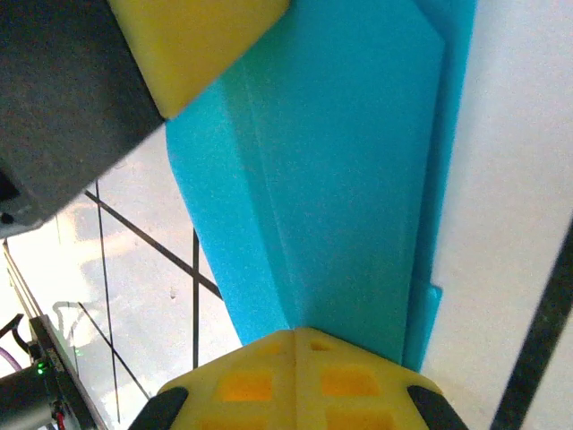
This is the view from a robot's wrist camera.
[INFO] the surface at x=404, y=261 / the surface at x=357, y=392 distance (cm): 2.8
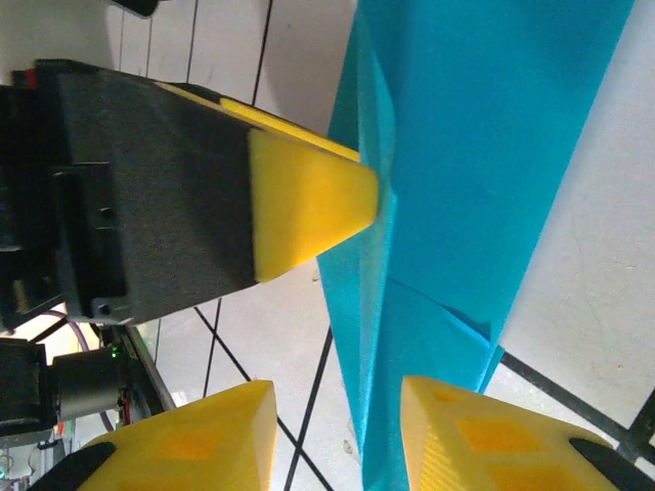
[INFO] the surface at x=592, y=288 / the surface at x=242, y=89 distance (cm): 19.5
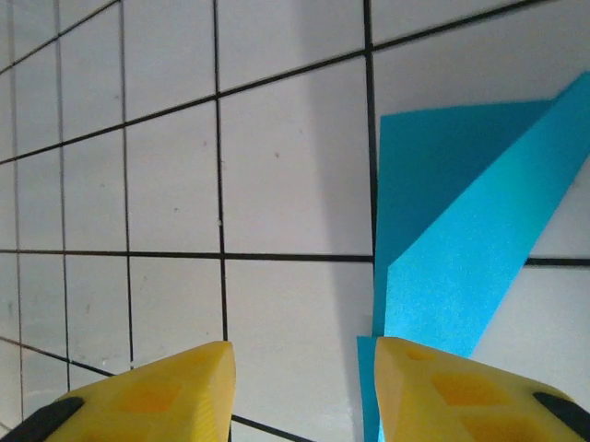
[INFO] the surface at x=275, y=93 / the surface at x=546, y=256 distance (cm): 15.2
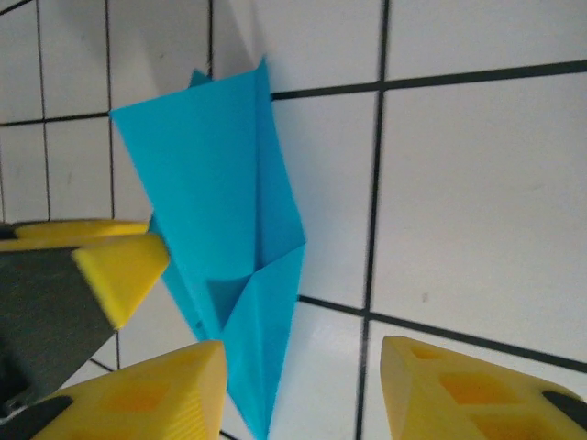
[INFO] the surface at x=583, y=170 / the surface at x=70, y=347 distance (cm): 18.9
